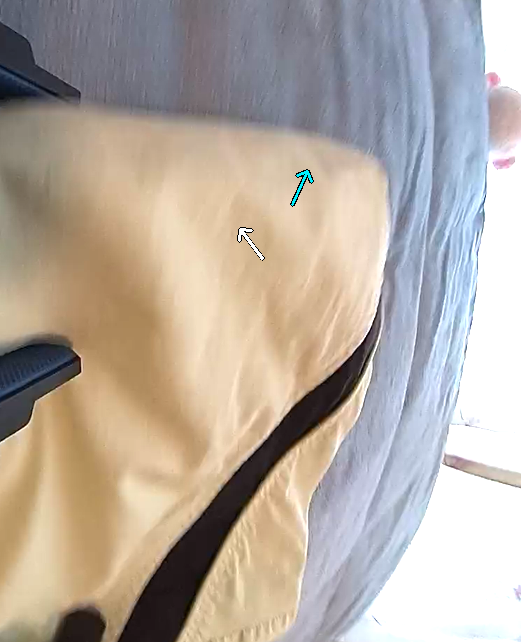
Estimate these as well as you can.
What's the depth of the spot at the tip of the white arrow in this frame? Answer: 119 mm
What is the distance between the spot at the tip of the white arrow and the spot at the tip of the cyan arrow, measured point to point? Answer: 37 mm
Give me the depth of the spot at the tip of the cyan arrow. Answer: 138 mm
